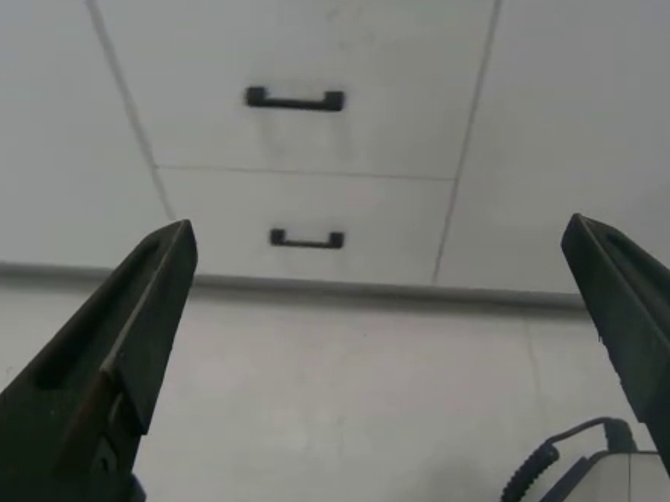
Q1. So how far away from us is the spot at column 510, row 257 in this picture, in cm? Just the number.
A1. 65.6

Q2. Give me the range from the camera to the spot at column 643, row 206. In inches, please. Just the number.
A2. 22.6

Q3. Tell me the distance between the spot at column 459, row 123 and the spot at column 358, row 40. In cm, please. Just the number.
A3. 13.6

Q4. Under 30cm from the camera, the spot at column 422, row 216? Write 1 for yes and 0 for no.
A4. 0

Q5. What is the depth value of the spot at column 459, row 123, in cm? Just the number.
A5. 50.8

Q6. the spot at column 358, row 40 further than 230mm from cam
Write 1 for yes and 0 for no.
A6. 1

